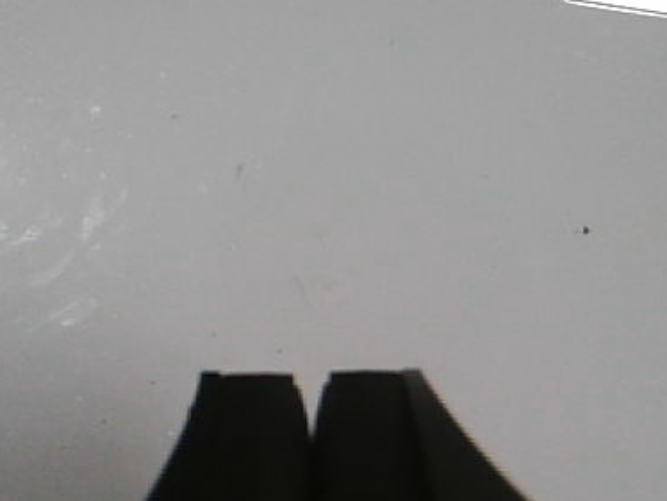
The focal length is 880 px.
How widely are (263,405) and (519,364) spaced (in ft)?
0.838

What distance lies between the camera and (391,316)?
34.5 cm

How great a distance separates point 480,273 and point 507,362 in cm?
3.8

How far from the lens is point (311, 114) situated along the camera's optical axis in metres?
0.383

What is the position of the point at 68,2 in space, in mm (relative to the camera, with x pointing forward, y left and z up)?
(388, 120, 112)

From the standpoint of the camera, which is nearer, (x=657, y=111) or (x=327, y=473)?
(x=327, y=473)

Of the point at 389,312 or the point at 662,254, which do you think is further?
the point at 662,254

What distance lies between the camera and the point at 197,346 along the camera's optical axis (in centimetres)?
32.5

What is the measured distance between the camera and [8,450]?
296 mm

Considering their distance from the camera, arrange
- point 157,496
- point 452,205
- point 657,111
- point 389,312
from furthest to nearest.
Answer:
point 657,111 > point 452,205 > point 389,312 > point 157,496

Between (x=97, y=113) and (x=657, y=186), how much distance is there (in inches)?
9.77

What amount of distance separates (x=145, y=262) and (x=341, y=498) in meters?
0.257

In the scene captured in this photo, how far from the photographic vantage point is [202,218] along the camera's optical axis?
1.148 feet

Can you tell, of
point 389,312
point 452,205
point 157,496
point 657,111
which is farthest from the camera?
point 657,111

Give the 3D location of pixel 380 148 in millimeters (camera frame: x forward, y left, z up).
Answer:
(382, -21, 44)

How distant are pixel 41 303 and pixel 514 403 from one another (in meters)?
0.180

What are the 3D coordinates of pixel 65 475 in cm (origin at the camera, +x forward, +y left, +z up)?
(29.5, 9.0, -7.5)

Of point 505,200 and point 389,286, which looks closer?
point 389,286

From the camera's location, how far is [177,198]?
352mm

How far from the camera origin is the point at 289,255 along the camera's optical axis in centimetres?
34.9

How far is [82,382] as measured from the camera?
310mm

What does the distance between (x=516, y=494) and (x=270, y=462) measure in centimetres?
2.5

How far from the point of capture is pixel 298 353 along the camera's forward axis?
0.331m
